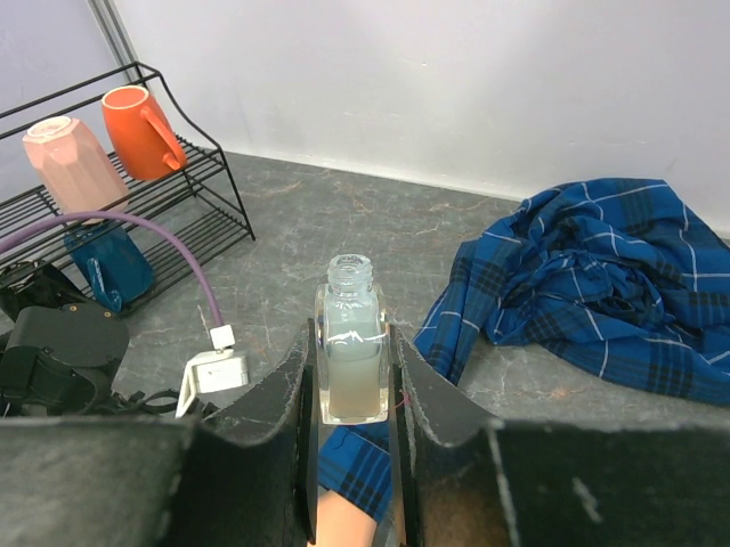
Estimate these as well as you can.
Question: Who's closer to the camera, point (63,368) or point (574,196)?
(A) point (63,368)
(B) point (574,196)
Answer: (A) point (63,368)

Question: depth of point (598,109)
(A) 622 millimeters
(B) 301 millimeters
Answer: (A) 622 millimeters

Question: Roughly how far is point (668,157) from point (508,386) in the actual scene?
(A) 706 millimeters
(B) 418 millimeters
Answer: (B) 418 millimeters

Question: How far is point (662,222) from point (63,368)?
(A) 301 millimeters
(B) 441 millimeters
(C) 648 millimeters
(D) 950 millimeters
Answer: (C) 648 millimeters

